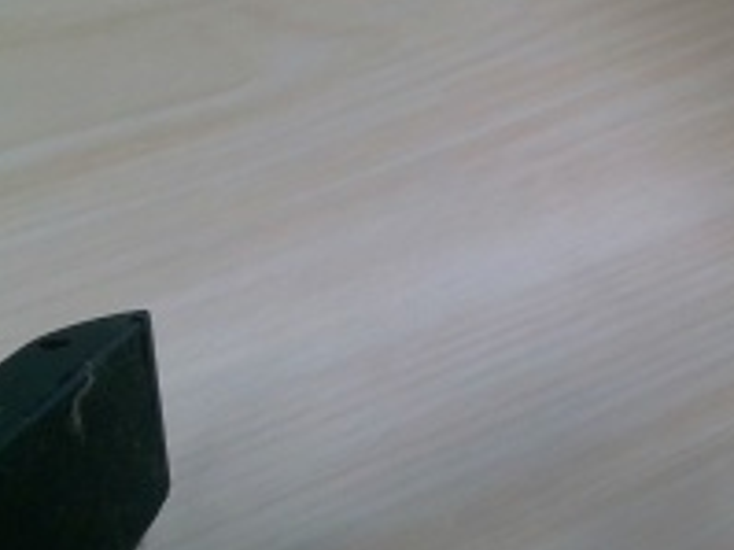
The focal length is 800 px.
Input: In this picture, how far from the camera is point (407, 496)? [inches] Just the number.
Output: 4.5
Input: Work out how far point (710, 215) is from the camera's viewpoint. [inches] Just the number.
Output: 5.6
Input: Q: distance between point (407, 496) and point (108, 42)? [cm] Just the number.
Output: 11.3
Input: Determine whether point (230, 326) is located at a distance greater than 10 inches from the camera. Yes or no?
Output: No
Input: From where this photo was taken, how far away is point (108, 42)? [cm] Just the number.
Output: 17.3
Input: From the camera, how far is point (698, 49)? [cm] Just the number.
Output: 16.9
